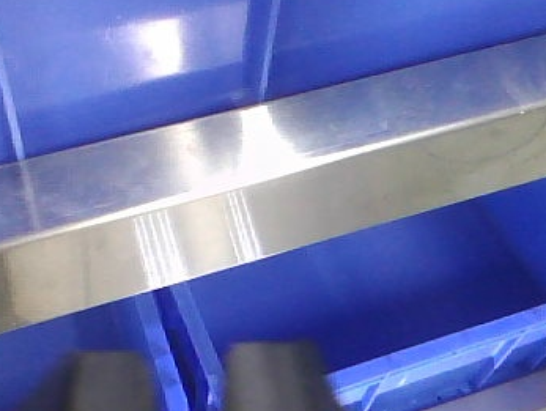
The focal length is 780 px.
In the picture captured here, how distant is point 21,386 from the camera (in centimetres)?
73.5

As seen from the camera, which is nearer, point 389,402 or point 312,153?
point 312,153

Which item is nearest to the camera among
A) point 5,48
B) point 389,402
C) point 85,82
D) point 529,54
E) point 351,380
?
point 5,48

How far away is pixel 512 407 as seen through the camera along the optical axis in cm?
78.6

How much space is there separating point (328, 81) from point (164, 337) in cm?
33.7

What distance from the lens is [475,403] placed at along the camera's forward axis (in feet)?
2.572

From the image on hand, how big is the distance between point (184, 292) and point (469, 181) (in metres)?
0.326

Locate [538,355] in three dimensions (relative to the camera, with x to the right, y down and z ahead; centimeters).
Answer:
(24.9, 14.2, 77.3)

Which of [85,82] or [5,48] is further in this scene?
[85,82]

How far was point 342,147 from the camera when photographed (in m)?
0.307

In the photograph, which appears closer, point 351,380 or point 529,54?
point 529,54

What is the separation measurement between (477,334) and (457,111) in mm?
396

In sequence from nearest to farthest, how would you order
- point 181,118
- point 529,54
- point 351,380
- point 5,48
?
point 5,48
point 181,118
point 529,54
point 351,380

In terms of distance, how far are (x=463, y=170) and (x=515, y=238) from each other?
581 millimetres

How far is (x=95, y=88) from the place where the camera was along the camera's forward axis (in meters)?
0.283

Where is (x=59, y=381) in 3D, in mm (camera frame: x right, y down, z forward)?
(-29, 24, 102)

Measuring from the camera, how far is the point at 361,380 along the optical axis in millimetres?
636

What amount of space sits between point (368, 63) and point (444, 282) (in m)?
0.582

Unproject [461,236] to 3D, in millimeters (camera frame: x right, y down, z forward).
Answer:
(214, 36, 920)

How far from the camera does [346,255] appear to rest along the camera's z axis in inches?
35.20

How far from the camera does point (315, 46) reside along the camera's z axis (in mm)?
316

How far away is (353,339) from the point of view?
2.732 ft

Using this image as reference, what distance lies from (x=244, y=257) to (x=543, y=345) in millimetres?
511
